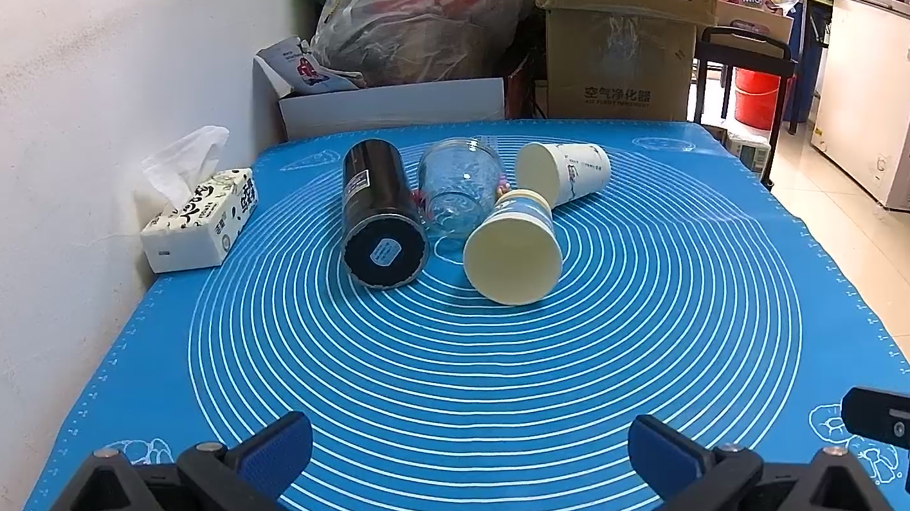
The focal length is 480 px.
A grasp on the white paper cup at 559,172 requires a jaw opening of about 56 millimeters.
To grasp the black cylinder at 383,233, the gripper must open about 60 millimeters.
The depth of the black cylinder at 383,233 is 354 millimeters.
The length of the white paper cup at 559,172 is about 92 millimeters.
